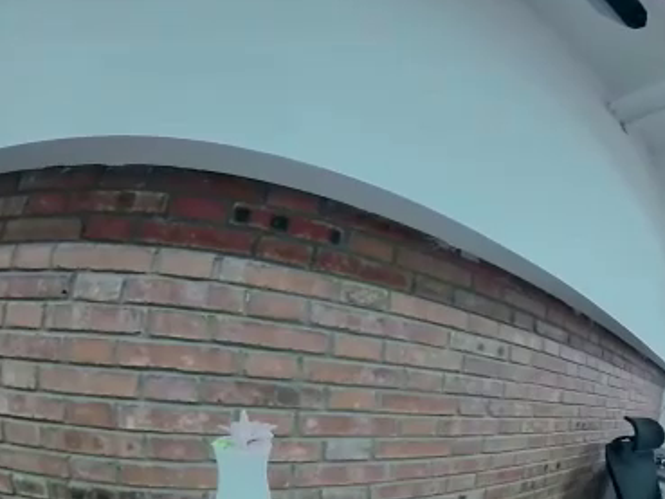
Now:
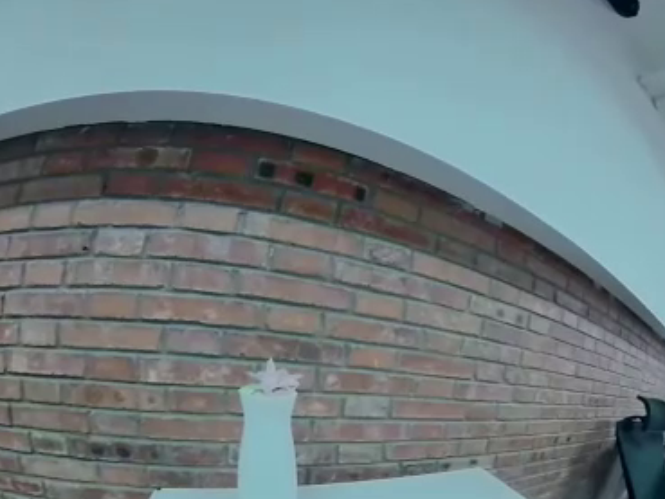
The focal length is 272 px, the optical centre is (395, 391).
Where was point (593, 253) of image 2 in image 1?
[570, 281]
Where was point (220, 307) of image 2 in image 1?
[197, 353]
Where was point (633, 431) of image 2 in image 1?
[623, 452]
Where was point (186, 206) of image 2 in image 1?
[162, 251]
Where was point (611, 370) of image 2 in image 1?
[596, 392]
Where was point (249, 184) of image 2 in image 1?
[225, 229]
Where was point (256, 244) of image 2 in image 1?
[233, 289]
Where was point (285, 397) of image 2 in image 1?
[260, 446]
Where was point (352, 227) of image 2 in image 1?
[328, 271]
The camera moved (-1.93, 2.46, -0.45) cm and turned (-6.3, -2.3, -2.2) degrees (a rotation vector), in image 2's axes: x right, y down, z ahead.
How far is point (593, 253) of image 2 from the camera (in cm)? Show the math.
In image 1: (570, 281)
Lens distortion: too large to triangulate
Depth by eye ~ 65.9 cm
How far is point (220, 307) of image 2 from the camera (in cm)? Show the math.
In image 1: (197, 353)
Lens distortion: too large to triangulate
Depth by eye ~ 45.1 cm
